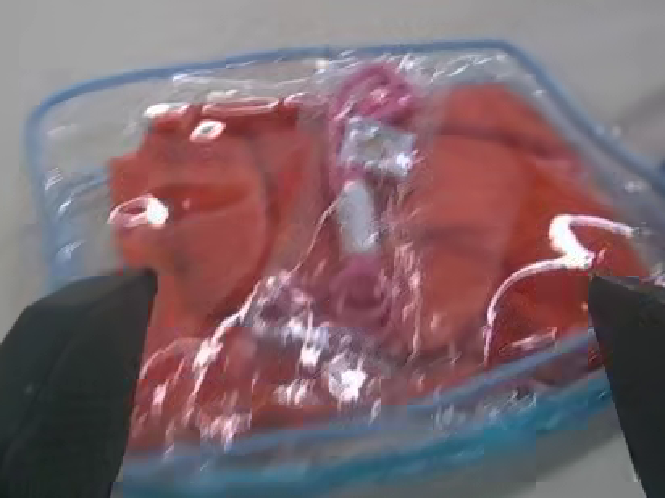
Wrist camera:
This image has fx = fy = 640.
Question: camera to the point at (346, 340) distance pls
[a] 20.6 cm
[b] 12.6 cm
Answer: [a]

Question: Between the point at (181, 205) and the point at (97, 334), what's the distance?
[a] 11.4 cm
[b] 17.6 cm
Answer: [b]

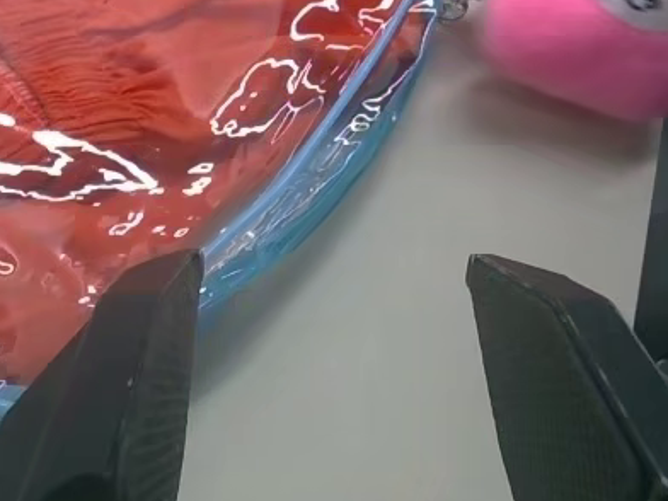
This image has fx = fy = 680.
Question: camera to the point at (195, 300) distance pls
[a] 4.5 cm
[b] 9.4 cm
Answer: [b]

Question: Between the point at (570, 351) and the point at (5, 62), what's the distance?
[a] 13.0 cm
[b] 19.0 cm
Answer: [b]

